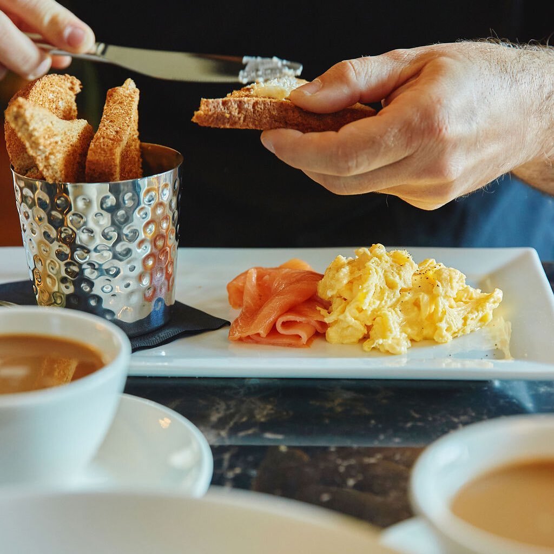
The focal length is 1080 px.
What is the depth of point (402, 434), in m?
0.497
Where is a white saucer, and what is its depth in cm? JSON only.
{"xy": [150, 452], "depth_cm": 44.0}
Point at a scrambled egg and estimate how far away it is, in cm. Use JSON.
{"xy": [398, 301], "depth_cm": 60.1}
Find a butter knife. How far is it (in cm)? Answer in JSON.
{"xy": [183, 64], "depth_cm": 58.2}
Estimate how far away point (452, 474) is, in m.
0.350
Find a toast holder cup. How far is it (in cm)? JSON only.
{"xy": [106, 243], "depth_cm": 58.3}
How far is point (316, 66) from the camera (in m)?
0.763
